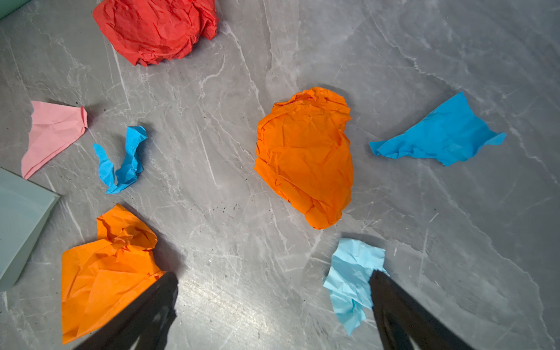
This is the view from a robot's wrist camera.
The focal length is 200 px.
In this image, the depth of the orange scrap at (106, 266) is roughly 0.177 metres.
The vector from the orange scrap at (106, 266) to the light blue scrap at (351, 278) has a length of 0.219 metres.
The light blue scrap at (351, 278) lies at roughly 0.168 metres from the camera.
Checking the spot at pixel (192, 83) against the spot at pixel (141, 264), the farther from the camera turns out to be the spot at pixel (192, 83).
